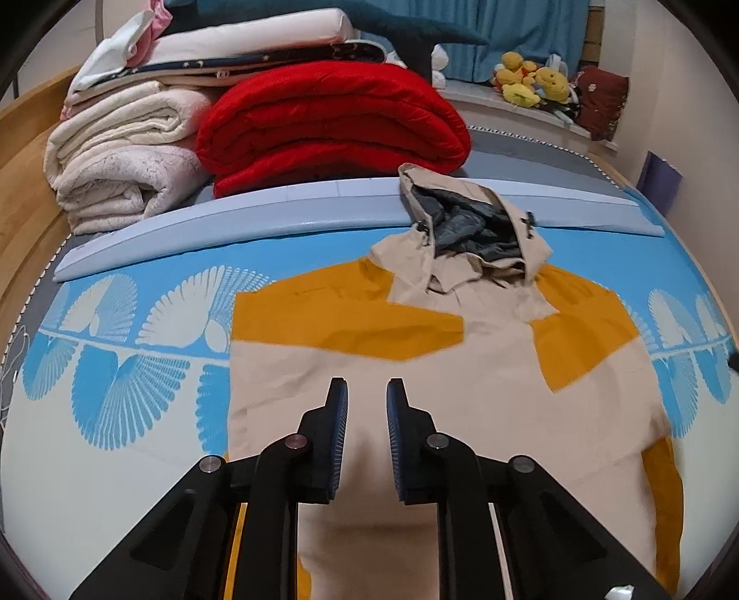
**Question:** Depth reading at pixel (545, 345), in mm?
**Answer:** ~302 millimeters

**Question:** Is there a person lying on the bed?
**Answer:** No, nobody is there.

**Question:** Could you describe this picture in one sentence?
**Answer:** A black two-fingered gripper reaches over a beige and mustard jacket spread out on a blue and white bed, with folded bedding stacked behind it and yellow plush toys near a blue curtain.

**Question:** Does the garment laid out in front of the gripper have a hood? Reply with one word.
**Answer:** Yes

